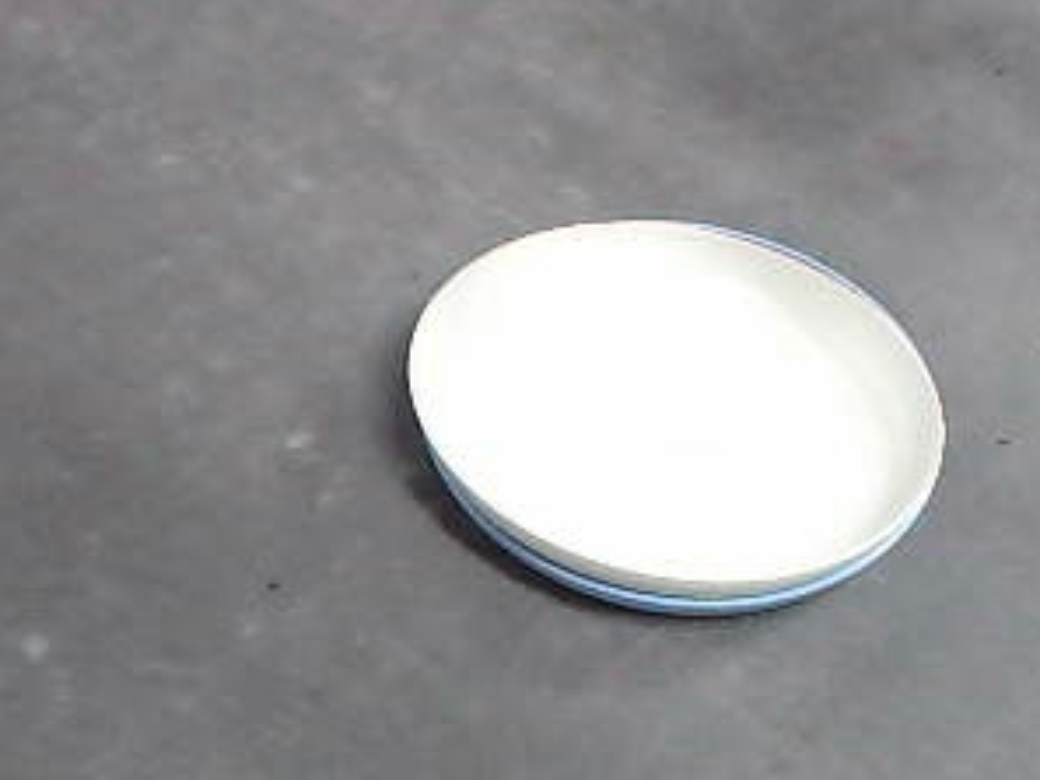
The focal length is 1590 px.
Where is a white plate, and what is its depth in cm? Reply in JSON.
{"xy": [674, 407], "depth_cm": 61.9}
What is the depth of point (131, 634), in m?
0.538
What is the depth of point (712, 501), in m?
0.589
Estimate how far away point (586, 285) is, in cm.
64.6
